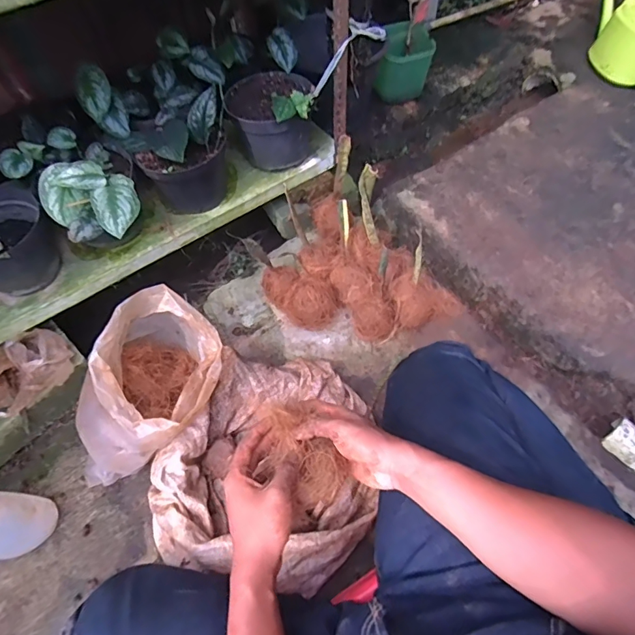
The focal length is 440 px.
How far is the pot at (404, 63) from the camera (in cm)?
128.1
